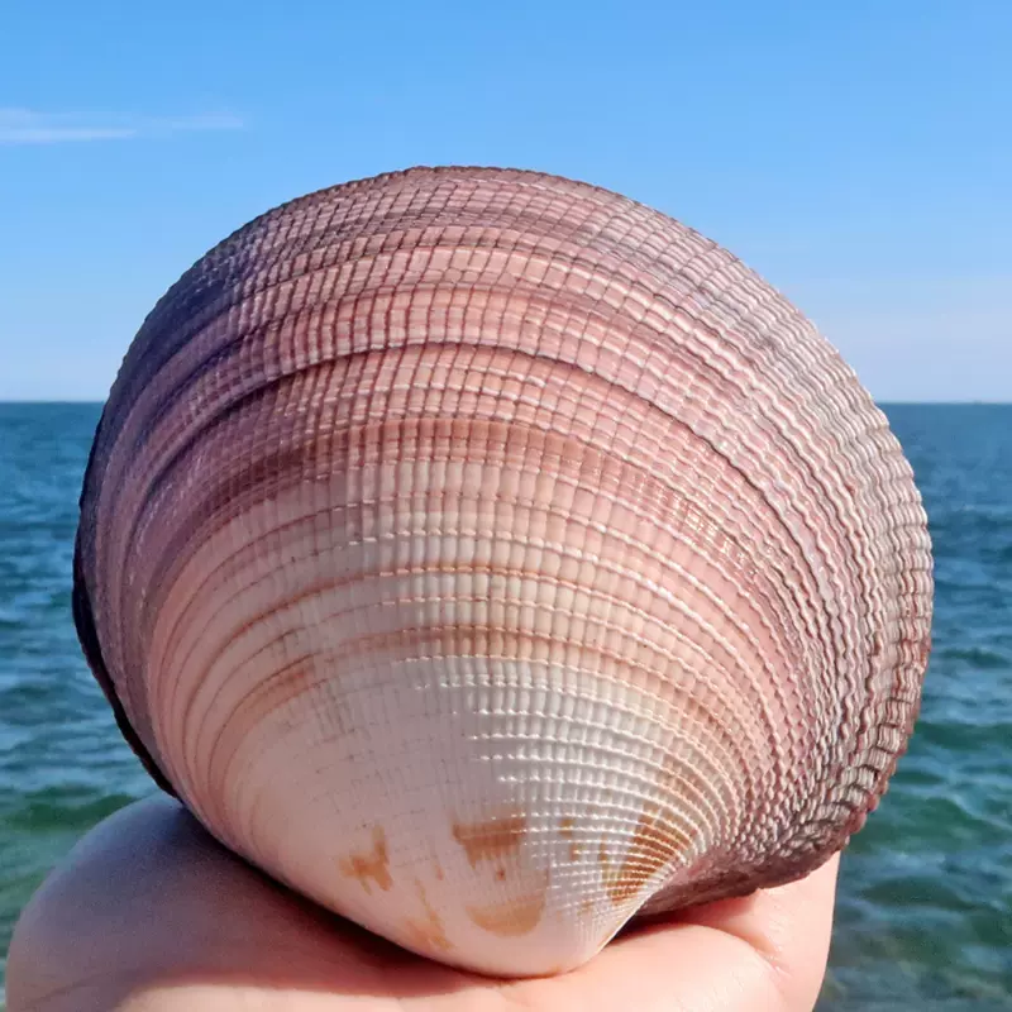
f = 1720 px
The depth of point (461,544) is 0.17 meters.
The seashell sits 0.17 meters from the camera.
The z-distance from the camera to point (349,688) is 0.17 meters.
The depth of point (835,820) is 0.21 meters.
